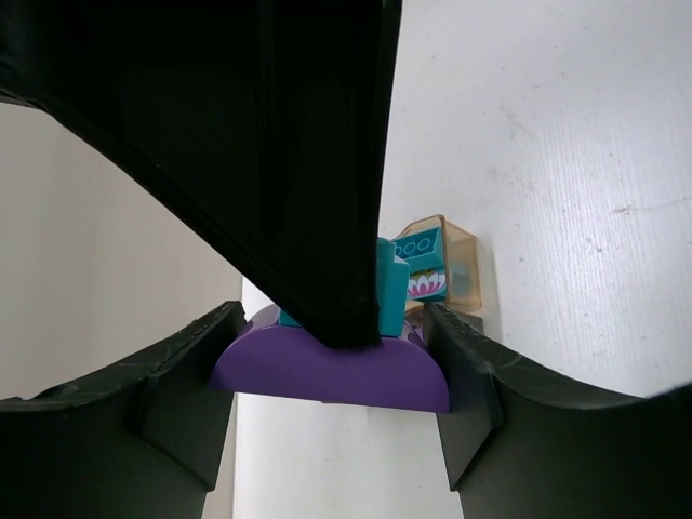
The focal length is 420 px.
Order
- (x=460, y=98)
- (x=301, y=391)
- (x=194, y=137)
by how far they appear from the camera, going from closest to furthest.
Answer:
(x=194, y=137) < (x=301, y=391) < (x=460, y=98)

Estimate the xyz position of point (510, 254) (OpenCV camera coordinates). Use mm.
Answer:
(147, -10, 383)

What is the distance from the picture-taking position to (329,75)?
0.275 ft

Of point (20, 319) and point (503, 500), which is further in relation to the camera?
point (20, 319)

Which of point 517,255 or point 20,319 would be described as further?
point 20,319

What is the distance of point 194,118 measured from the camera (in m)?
0.081

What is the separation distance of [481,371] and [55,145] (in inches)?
24.50

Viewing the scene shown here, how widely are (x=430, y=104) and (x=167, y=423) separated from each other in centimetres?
46.7

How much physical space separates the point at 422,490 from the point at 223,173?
0.405 m

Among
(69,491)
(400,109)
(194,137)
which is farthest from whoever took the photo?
(400,109)

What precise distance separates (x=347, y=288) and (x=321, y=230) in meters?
0.014

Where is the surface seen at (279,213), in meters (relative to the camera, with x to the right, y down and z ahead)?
(-0.015, -0.011, 0.090)

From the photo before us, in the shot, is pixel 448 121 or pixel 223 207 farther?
pixel 448 121

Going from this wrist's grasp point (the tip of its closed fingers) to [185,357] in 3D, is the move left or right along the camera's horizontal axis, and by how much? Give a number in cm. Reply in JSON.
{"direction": "left", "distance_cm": 3.2}

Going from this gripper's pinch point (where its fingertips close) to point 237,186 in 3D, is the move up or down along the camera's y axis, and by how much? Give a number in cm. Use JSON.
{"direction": "up", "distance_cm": 3.2}

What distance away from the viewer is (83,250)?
0.531 meters

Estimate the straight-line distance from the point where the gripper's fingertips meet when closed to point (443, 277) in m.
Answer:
0.254

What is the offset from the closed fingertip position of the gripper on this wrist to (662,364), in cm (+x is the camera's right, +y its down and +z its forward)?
(22.4, 5.3, 14.2)

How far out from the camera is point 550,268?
0.356m

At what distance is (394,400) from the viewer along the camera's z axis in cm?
10.9

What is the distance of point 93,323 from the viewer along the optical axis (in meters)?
0.523

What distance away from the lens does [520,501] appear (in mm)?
72

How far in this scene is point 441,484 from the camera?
1.279ft

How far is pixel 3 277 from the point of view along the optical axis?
1.530 feet

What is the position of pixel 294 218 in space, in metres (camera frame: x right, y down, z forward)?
(-0.012, -0.010, 0.091)

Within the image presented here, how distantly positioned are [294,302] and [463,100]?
1.382ft

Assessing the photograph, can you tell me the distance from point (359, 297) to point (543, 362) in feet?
0.996
